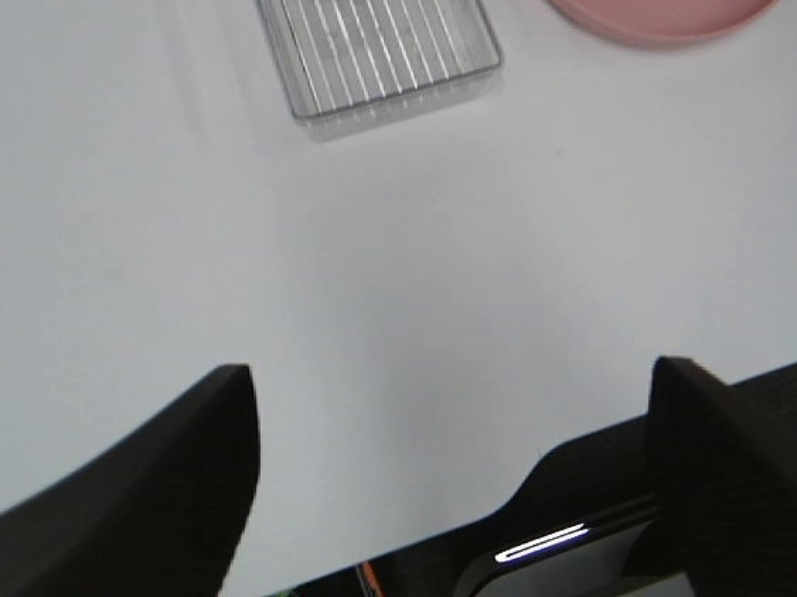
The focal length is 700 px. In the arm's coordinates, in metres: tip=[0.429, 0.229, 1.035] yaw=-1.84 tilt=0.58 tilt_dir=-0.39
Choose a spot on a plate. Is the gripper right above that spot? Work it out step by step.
Plate: at (653, 13)
Going straight down, the gripper lands at: (400, 386)
Error right in the picture ≈ 0.169 m
Error up in the picture ≈ 0.254 m
Picture right, in the arm's axes = (cos(yaw), sin(yaw)) = (cos(-1.84), sin(-1.84)) = (-0.266, -0.964)
Picture up, in the arm's axes = (-sin(yaw), cos(yaw)) = (0.964, -0.266)
Move = error right * picture right + error up * picture up = 0.169 * (-0.266, -0.964) + 0.254 * (0.964, -0.266) = (0.200, -0.230) m
Goal = tip + move = (0.429, 0.229) + (0.200, -0.230) = (0.629, -0.001) m
Length of the move = sqrt(0.200^2 + (-0.230)^2) = 0.305 m
Lined up (within 0.02 m)? 0.305 >= 0.02, so no
